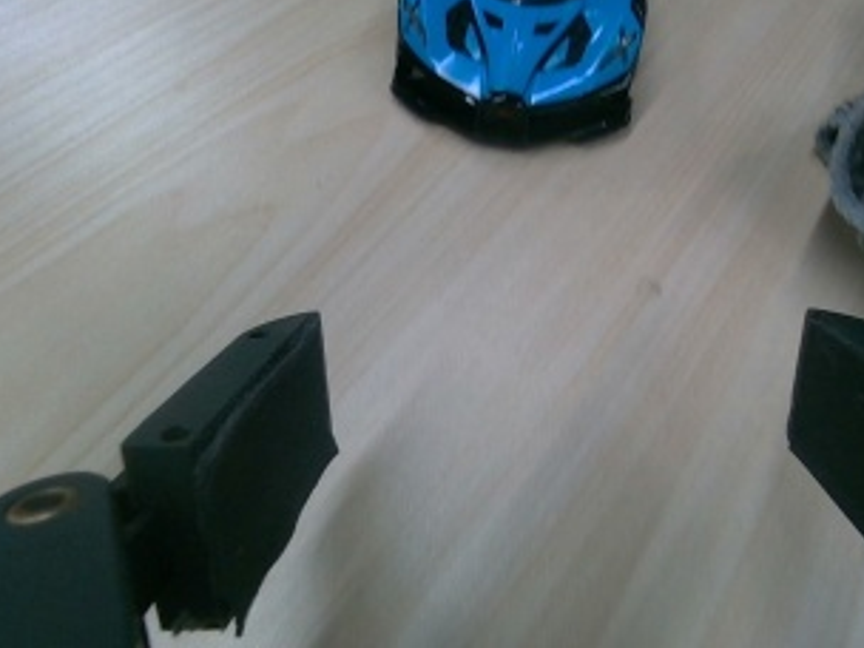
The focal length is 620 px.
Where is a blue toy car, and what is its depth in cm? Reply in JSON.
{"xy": [518, 32], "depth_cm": 16.4}
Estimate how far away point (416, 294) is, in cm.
14.3
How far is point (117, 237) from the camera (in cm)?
14.6
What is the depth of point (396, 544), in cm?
11.5
